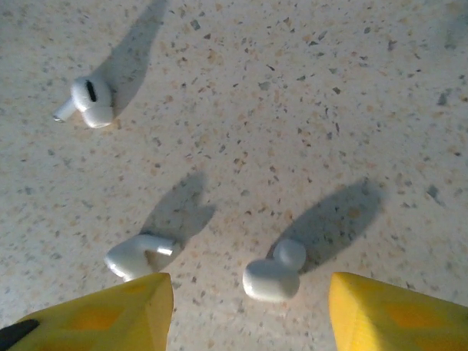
EE-frame vertical error the earbud located at (91,98): Up 0.045 metres
L/R of the earbud located at (91,98) w.r.t. gripper: Left
end effector advance needed to reach the earbud located at (91,98): 0.061 metres
